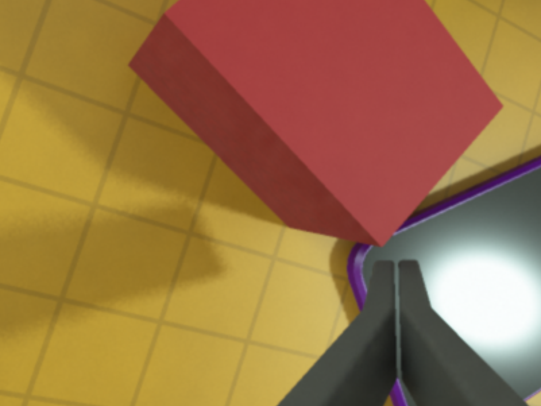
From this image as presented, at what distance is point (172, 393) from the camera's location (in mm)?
180

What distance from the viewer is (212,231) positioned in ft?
0.595

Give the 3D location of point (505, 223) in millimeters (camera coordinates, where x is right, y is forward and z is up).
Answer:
(75, 200, -6)

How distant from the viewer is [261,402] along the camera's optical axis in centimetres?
18.7

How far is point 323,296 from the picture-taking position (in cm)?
19.1

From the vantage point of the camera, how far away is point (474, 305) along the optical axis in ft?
0.649

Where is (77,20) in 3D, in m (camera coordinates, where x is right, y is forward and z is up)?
(-0.046, 0.170, 0.044)

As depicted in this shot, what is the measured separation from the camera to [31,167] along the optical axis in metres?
0.168

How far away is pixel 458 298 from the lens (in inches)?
7.71

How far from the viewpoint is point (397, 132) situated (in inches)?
5.19
